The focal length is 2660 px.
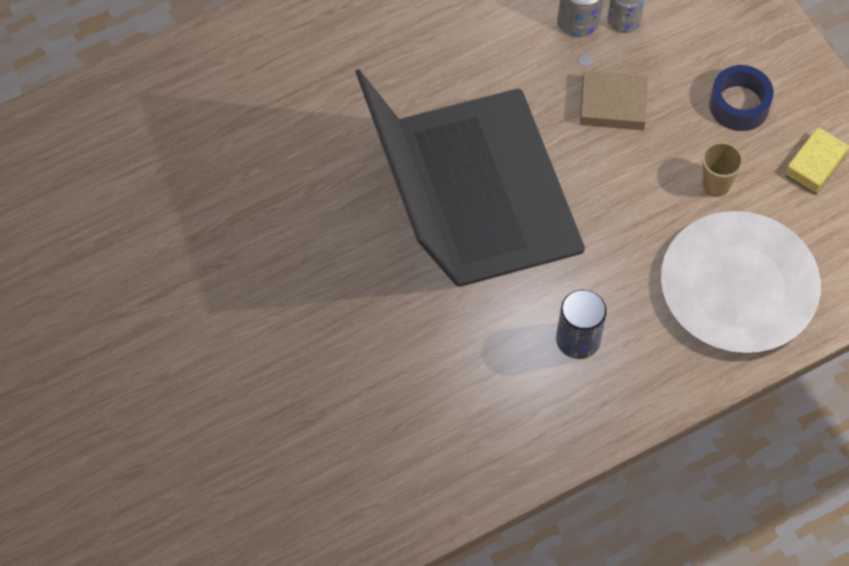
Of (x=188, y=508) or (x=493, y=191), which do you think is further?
(x=493, y=191)

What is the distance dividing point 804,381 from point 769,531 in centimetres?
33.0

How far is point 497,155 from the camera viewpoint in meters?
4.49

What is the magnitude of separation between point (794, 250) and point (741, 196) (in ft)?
0.45

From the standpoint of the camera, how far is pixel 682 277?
439.0 cm

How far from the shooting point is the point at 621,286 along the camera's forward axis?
438.9 centimetres

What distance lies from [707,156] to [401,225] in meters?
0.52

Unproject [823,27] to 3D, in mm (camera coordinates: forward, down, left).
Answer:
(5620, -539, -844)

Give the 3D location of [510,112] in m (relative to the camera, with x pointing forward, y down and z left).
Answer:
(4.526, -0.290, -0.147)

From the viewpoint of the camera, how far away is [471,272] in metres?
4.38

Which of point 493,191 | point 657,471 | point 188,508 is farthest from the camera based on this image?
point 657,471

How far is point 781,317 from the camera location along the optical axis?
4.36 metres

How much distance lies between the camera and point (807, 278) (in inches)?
172.80

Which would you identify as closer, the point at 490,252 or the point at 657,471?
the point at 490,252

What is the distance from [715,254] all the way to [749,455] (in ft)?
2.74

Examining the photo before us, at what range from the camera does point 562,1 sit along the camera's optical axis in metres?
4.55

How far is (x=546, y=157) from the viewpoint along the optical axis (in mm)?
4487
